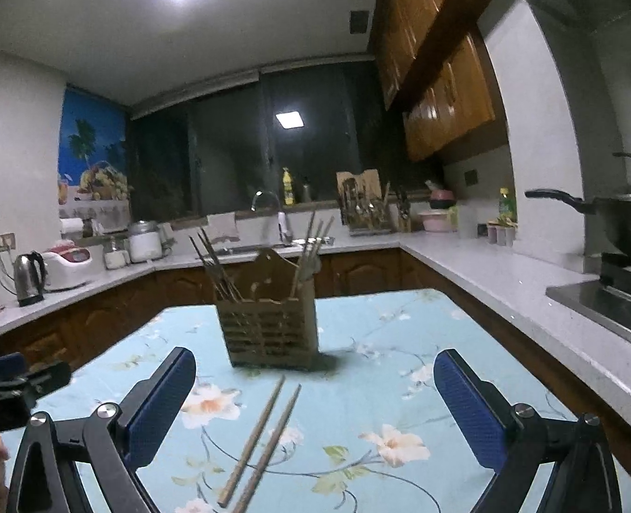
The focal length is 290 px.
> Is the distance from the camera to the surface at [324, 430] smaller than the distance from the camera to the surface at [104, 186]? Yes or no?
Yes.
> Is the distance from the camera to the surface at [523, 341] smaller than the distance from the camera to the surface at [107, 172]? Yes or no?
Yes.
> Is the distance from the camera to the surface at [517, 250] smaller than the distance from the camera to the surface at [240, 244]? Yes or no?
Yes.
> How far is the surface at [333, 199] from me, looking through this camera in feet?
6.8
> What is the distance between the surface at [107, 172] and the surface at [324, 430], measured point to point in feet?
8.3
> What distance separates the surface at [240, 244] from the surface at [523, 341] in feet?
6.3
